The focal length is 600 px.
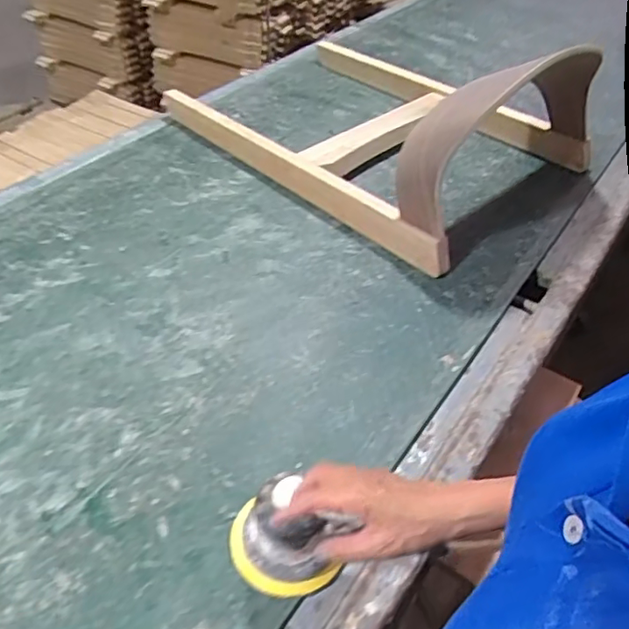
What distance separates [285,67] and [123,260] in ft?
2.647

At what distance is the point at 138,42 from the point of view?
210.0 centimetres

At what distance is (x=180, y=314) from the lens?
860 millimetres

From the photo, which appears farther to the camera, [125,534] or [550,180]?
[550,180]

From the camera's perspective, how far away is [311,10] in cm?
224.7

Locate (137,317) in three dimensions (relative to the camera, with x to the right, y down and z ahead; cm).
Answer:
(-24.9, 0.4, 85.0)

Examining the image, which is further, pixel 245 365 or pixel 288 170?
pixel 288 170

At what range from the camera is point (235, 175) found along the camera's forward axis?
44.20 inches

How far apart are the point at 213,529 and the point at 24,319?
419mm

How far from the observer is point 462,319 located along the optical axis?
888 millimetres

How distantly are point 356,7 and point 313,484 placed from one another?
260.7cm

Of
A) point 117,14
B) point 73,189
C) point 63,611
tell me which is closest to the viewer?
point 63,611

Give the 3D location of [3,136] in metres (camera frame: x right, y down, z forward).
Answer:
(-0.927, -0.531, 1.792)

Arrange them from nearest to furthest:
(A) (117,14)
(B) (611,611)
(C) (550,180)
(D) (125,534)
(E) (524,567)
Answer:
(B) (611,611) → (E) (524,567) → (D) (125,534) → (C) (550,180) → (A) (117,14)

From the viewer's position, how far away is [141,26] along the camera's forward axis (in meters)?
2.077

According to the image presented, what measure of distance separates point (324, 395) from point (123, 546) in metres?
0.292

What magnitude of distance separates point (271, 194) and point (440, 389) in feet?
1.645

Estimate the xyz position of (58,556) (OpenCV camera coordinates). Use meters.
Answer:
(-0.256, 0.242, 0.602)

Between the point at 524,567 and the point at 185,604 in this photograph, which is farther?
the point at 185,604

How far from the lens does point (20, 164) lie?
1716 millimetres

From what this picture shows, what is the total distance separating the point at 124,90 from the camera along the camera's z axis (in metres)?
2.209

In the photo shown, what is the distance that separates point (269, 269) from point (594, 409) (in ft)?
2.211

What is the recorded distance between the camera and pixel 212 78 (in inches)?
82.04
